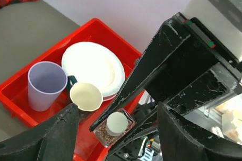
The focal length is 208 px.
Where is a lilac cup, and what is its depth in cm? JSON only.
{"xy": [47, 83], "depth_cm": 53.1}
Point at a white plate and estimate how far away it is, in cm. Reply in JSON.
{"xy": [95, 67], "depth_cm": 68.9}
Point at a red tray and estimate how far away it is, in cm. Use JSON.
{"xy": [17, 97], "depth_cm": 54.0}
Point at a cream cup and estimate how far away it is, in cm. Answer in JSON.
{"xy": [85, 97], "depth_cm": 51.4}
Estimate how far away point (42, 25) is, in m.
0.717
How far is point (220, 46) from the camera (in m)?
0.152
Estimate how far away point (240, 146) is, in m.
0.073
